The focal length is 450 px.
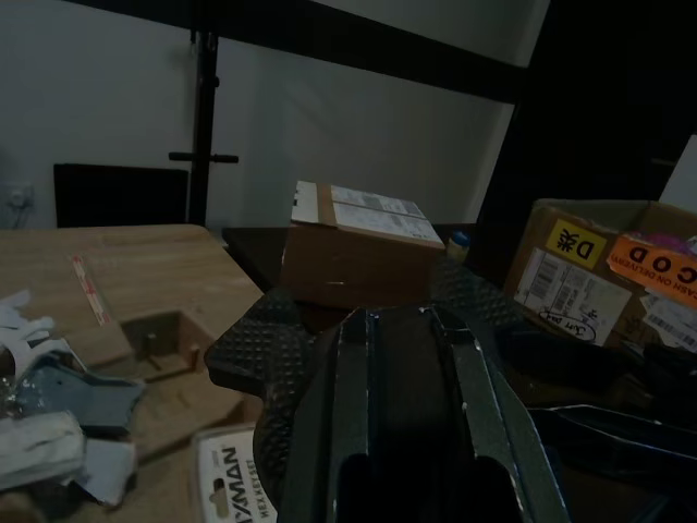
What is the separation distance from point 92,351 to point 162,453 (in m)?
0.111

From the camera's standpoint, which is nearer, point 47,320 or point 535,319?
point 47,320

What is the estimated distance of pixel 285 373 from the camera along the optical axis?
0.108 metres

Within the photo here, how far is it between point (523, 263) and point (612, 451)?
25.07 inches

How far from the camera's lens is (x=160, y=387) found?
1.267 ft

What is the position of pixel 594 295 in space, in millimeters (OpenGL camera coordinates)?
(370, -54, -683)

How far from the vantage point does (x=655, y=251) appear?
62.0 cm

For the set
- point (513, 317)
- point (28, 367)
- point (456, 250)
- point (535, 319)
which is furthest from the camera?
point (456, 250)

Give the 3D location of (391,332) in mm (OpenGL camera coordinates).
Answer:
(8, -16, -97)

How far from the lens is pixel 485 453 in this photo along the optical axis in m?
0.063

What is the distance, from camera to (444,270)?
0.465 feet

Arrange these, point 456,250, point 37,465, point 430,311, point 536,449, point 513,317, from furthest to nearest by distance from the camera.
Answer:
point 456,250 → point 37,465 → point 513,317 → point 430,311 → point 536,449

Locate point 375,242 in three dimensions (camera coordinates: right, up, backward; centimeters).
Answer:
(2.8, 2.5, -60.9)

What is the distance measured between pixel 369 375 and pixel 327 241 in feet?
1.730

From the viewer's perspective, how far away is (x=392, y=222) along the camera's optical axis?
673 millimetres

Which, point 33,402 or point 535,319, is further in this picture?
point 535,319

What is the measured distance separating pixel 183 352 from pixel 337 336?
1.278ft

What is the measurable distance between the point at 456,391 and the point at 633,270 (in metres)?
0.686

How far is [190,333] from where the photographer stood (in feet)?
1.424

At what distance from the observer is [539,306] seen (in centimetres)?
75.2

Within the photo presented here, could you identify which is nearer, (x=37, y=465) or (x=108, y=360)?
(x=37, y=465)

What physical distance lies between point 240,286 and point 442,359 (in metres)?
0.557

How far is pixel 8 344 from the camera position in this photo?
1.127 feet
